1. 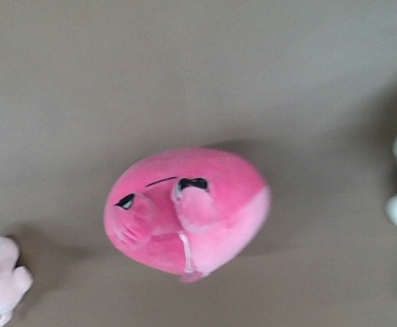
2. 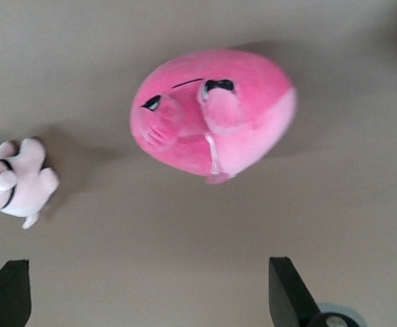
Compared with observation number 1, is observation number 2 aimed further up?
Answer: no
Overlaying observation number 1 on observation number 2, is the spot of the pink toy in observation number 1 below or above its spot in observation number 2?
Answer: below
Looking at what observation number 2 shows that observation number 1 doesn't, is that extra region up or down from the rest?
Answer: down
